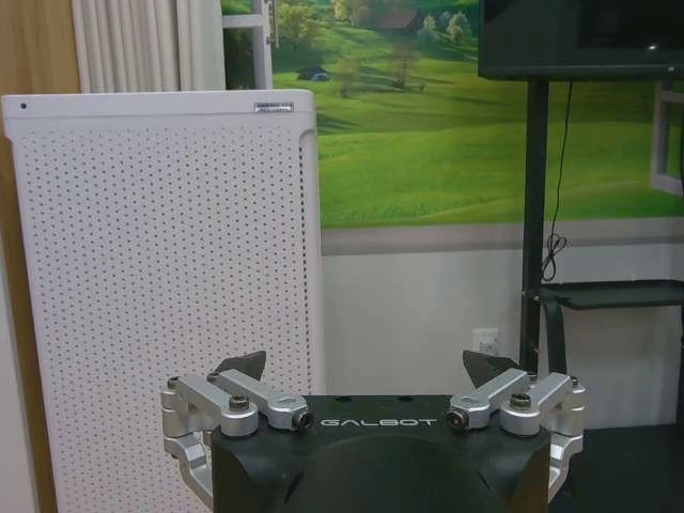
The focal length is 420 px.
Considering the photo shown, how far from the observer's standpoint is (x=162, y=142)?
755mm

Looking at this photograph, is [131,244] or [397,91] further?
[397,91]

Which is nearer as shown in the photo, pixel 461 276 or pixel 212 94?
pixel 212 94

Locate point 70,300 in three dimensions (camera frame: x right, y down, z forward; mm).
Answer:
(-519, 75, 789)

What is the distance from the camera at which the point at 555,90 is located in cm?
125.4

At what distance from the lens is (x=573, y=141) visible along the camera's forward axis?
1.281m

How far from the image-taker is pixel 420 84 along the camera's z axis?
1.249 m

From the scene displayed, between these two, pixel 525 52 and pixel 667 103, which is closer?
pixel 525 52

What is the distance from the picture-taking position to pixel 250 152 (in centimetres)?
76.3

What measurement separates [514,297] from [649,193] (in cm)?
52.9

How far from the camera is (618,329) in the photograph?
136.5 centimetres

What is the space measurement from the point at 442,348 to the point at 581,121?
2.714 feet

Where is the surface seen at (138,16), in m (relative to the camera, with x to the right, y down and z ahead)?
(-0.522, -0.624, 1.058)

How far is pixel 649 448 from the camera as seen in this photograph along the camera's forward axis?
126.3cm

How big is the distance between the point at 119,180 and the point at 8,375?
475 millimetres

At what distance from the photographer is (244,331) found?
80.6cm

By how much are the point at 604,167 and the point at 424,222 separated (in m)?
0.585

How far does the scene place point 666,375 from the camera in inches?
54.74

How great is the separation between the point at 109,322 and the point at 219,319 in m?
0.210

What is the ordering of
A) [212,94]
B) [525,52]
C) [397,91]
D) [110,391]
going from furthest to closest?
[397,91]
[525,52]
[110,391]
[212,94]

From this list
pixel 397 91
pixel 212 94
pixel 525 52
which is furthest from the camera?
pixel 397 91

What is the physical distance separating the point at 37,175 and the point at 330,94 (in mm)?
792

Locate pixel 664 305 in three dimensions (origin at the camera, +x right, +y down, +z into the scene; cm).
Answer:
(82.0, 11.2, 106.2)
